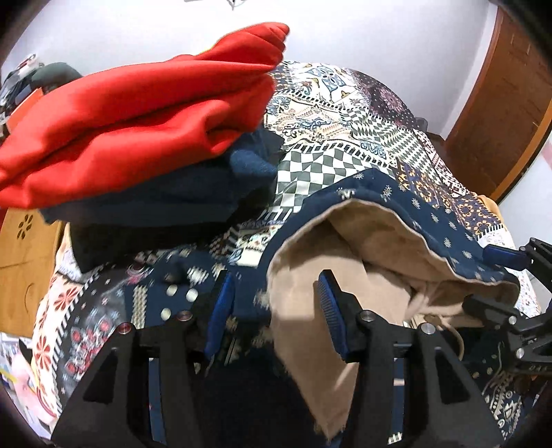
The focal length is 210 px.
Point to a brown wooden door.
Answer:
(510, 103)

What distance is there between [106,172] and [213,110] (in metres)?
0.066

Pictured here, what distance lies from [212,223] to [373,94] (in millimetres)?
552

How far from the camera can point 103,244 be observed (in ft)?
0.503

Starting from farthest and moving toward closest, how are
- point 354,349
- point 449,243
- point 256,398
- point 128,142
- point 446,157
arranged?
point 446,157 > point 449,243 > point 256,398 > point 128,142 > point 354,349

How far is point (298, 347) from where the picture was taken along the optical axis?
0.103 m

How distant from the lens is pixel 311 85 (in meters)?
0.390

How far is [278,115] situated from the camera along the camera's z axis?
346mm

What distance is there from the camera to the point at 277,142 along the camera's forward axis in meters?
0.246

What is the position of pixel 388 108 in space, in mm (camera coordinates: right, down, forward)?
(312, -320, 472)

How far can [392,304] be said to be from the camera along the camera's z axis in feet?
0.410

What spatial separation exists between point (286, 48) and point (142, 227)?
1.264 m

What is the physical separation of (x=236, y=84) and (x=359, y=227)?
0.357ft

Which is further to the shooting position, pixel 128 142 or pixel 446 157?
pixel 446 157

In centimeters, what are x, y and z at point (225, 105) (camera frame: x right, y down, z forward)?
(-2.8, -6.3, 10.0)

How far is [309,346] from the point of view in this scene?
103mm

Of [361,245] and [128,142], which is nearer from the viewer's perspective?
[128,142]

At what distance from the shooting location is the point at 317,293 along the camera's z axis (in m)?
0.120
